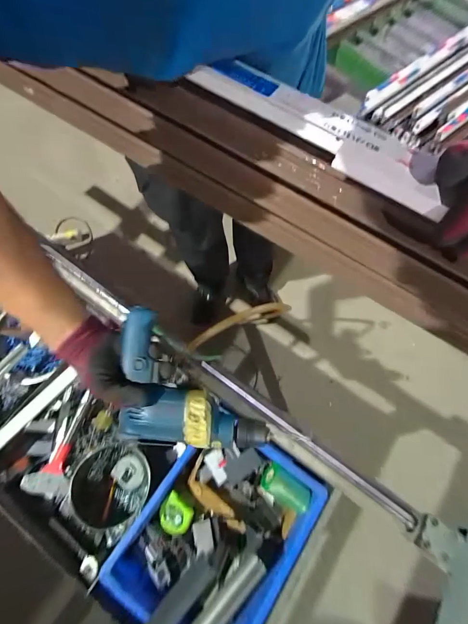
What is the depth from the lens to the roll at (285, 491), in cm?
60.0
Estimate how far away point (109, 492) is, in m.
0.58
